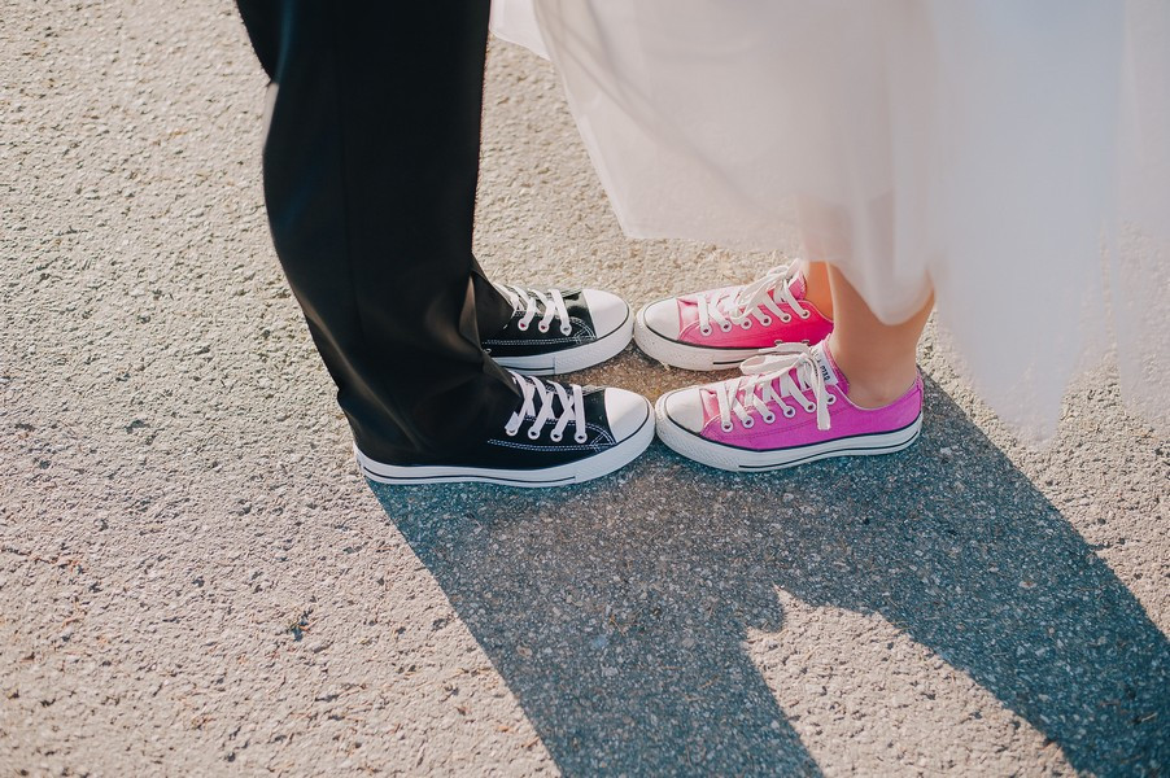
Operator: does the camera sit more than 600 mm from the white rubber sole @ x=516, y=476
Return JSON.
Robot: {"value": true}
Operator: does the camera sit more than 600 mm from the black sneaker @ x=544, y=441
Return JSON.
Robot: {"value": true}
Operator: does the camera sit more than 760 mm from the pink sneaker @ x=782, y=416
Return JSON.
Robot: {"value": true}
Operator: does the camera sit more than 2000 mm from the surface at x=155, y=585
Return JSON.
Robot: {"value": false}
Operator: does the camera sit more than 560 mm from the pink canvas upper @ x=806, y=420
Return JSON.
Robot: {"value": true}
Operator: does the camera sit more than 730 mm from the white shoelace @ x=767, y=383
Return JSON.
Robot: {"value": true}
